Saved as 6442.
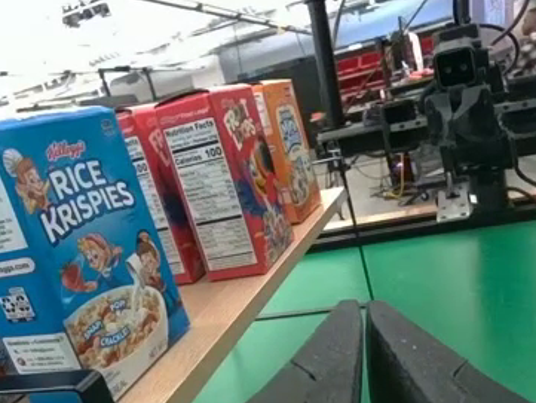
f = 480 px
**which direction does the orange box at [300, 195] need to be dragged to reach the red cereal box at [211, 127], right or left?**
left

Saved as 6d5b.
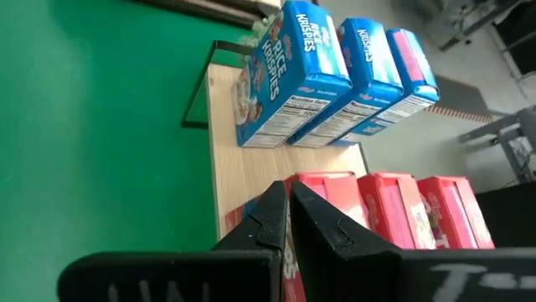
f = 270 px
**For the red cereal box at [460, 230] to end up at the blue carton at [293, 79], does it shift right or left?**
left

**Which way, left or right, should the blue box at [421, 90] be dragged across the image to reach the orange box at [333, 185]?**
left

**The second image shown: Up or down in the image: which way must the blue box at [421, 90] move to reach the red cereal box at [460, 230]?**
down

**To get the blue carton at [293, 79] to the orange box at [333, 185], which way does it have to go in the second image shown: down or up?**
down

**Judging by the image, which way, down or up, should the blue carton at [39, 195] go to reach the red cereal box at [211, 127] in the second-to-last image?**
up

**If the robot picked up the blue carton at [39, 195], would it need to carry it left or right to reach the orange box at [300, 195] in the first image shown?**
right

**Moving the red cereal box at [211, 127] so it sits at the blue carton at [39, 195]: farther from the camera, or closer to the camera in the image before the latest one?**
closer

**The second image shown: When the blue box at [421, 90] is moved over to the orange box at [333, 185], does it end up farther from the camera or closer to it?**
closer

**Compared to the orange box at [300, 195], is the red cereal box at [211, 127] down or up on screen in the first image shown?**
up

